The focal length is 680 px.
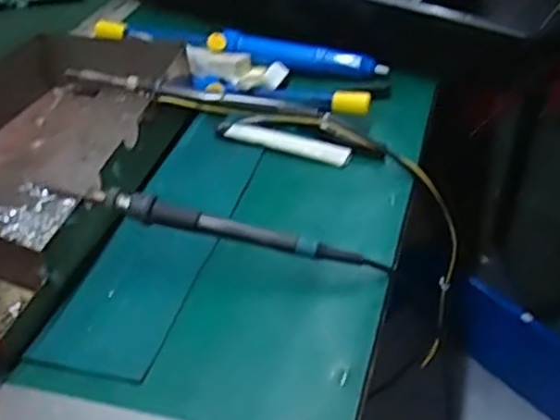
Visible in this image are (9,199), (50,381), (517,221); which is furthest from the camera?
(517,221)

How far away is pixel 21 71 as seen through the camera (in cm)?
65.8

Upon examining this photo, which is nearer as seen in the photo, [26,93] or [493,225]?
[26,93]

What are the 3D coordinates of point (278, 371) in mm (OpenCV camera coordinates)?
(-1, 102, 434)

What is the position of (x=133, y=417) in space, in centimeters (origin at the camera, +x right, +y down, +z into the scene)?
(-8.6, 12.2, 40.5)

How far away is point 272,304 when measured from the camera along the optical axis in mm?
470

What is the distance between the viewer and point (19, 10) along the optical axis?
0.90 m

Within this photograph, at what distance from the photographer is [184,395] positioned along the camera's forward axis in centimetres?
42.3

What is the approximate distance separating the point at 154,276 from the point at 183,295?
0.03 m

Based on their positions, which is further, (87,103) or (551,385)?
(551,385)

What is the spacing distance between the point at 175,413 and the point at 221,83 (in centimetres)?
34.7

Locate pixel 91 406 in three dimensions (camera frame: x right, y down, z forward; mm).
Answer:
(-114, 118, 416)

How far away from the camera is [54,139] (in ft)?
2.05

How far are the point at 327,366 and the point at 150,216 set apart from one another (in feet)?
0.53

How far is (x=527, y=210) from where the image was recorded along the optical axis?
1.42 m

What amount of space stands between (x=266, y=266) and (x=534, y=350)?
2.721 ft

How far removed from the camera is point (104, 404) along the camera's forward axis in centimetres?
41.6

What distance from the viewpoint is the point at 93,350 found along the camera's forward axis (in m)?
0.45

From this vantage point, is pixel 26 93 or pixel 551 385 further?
pixel 551 385

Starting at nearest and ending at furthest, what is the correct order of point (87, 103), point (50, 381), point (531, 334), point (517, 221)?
1. point (50, 381)
2. point (87, 103)
3. point (531, 334)
4. point (517, 221)

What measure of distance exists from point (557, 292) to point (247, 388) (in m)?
1.18

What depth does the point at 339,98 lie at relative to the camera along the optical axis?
63.0cm

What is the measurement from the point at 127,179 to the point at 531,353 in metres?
0.89
